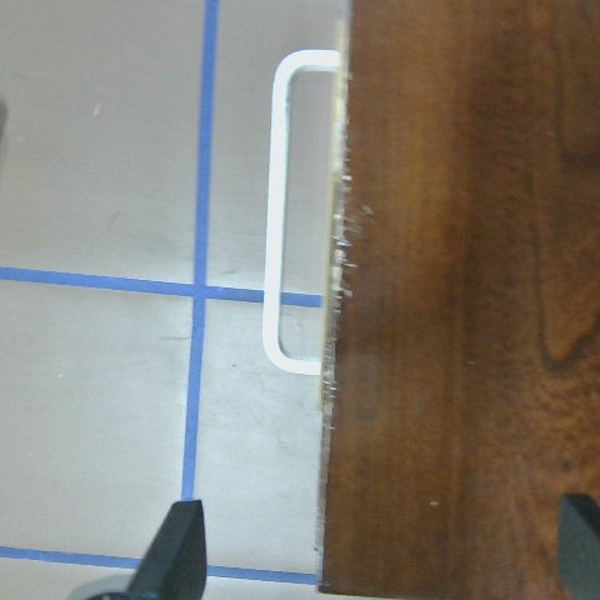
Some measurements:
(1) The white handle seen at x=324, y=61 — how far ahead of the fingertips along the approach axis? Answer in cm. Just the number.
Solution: 30.6
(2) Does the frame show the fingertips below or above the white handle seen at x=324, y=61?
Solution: below
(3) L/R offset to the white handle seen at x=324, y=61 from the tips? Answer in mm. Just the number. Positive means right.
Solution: -21
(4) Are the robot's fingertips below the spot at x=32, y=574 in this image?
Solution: no
